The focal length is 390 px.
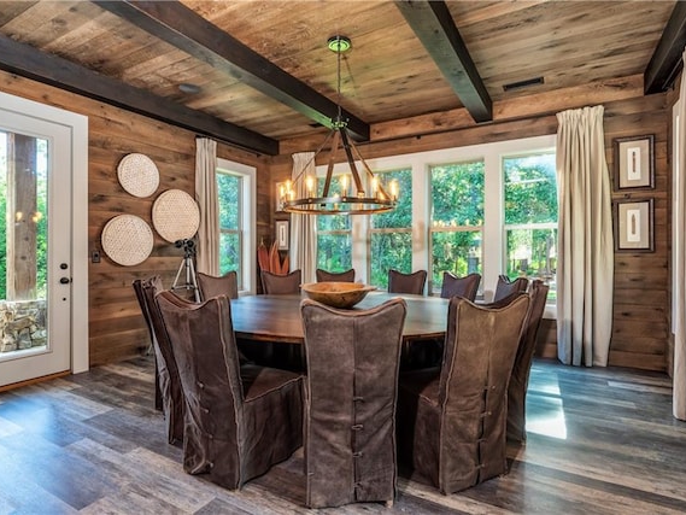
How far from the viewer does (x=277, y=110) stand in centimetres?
437

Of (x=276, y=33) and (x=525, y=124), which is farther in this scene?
(x=525, y=124)

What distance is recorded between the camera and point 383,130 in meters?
4.86

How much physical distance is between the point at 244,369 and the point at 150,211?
2.63 metres

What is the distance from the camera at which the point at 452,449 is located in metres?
1.80

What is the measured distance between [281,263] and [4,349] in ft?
10.5

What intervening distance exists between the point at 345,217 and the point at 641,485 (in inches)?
159

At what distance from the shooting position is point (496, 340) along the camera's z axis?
174 cm

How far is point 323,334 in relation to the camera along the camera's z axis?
1.58 m

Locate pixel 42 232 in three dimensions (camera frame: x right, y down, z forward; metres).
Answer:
(-2.57, -0.22, 3.29)

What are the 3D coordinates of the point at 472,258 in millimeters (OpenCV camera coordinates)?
(1471, 14, 4529)

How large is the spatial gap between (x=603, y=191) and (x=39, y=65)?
499 centimetres

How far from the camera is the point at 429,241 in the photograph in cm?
473

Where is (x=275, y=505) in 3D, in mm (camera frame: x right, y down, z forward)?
(-300, 1099, 1731)

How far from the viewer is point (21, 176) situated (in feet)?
10.3

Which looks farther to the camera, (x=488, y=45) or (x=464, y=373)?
(x=488, y=45)

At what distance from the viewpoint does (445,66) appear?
297cm

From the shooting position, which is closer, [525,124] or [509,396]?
[509,396]

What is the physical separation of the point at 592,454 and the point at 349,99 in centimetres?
360

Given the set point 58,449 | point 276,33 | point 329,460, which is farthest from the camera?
point 276,33

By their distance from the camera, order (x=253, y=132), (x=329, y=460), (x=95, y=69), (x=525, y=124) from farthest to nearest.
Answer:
1. (x=253, y=132)
2. (x=525, y=124)
3. (x=95, y=69)
4. (x=329, y=460)

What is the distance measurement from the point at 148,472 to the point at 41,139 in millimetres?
2914

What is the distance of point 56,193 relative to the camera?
11.0 feet
